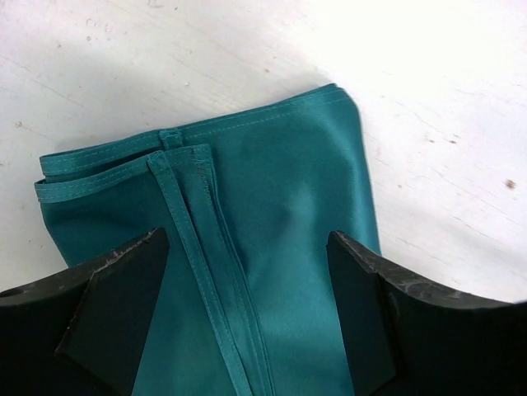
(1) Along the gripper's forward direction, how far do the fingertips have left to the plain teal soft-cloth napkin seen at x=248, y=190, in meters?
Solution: 0.037 meters in the pointing direction.
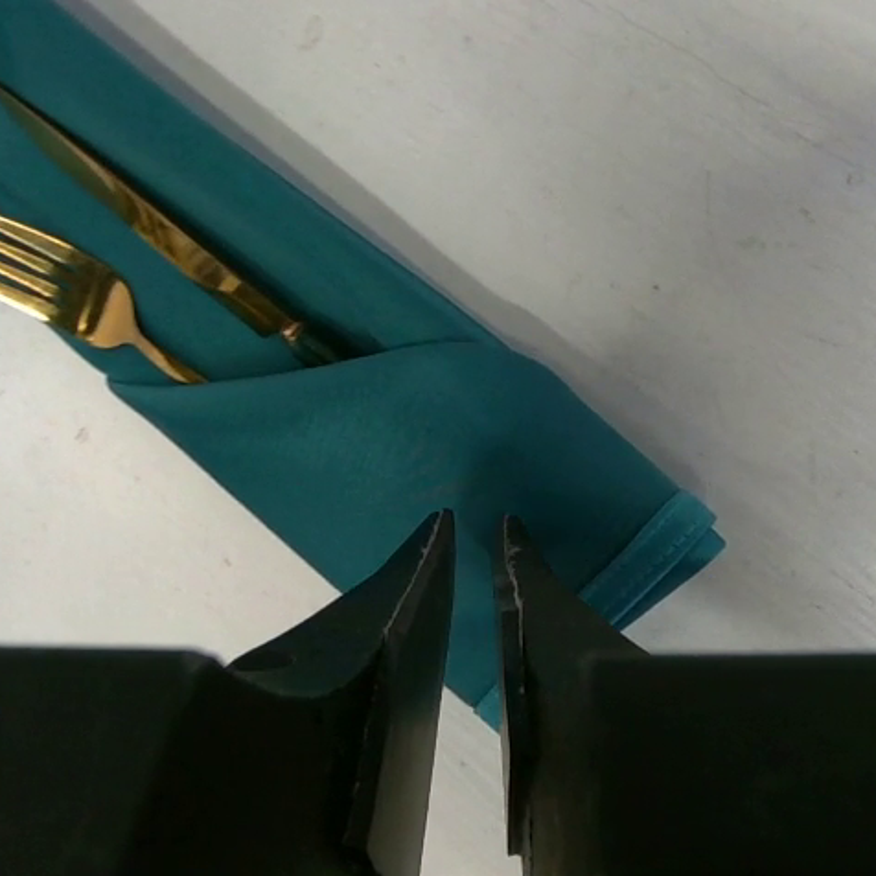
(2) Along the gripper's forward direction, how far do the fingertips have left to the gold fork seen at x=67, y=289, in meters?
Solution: 0.082 meters in the pointing direction.
